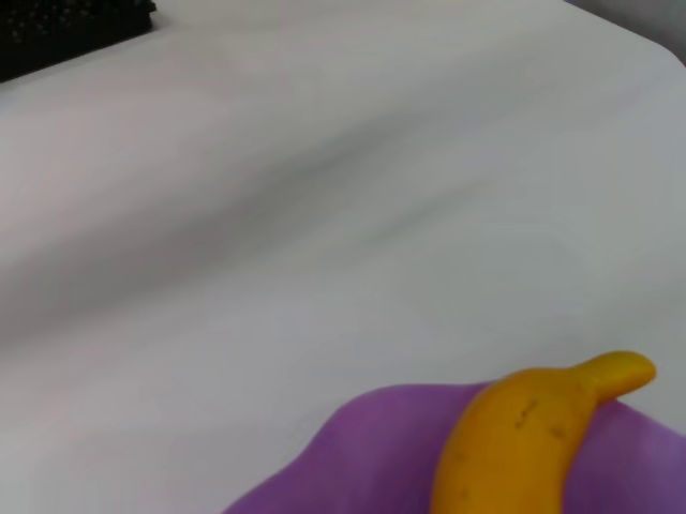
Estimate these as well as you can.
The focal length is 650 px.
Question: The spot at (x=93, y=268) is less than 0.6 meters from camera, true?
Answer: Yes.

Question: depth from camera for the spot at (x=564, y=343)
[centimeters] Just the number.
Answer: 32.0

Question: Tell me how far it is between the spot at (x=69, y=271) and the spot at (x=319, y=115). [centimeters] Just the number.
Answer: 19.8

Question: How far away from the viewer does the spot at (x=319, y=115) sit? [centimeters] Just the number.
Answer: 45.5

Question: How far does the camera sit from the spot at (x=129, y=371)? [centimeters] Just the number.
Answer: 30.8

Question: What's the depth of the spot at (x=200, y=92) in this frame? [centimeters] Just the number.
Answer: 47.3

